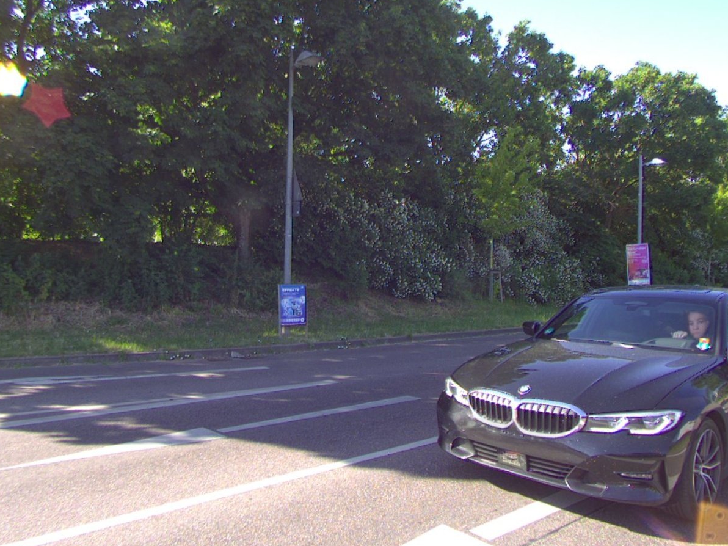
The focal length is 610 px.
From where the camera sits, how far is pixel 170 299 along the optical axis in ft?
48.8

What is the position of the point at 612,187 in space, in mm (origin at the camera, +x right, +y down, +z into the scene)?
(13669, -4540, 35382)

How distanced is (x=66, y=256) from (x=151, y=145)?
3763 millimetres

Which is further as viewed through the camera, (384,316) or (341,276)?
(341,276)

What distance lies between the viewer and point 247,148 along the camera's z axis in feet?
50.5

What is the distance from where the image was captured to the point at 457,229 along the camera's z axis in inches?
1001

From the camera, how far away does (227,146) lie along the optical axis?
16.1m

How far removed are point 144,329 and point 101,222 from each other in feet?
8.03

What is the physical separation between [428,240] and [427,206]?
2.65 meters

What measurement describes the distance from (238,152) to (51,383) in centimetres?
945

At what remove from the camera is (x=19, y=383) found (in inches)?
307

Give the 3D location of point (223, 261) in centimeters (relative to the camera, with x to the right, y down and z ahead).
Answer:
(-372, -28, 1569)

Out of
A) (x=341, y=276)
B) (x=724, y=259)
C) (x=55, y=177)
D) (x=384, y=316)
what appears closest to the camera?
(x=55, y=177)

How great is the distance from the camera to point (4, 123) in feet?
36.6

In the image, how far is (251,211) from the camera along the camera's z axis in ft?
54.2

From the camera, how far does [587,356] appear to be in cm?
454

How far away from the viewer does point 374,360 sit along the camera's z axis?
10988 mm

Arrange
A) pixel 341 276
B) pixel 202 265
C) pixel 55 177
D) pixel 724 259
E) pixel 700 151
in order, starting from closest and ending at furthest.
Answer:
1. pixel 55 177
2. pixel 202 265
3. pixel 341 276
4. pixel 700 151
5. pixel 724 259

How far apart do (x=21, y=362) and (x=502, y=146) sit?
60.3 ft

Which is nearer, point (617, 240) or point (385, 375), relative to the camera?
point (385, 375)

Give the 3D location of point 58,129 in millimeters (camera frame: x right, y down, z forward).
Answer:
(-6119, -2778, 11577)

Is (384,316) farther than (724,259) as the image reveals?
No

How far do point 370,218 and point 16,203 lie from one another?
11.3m
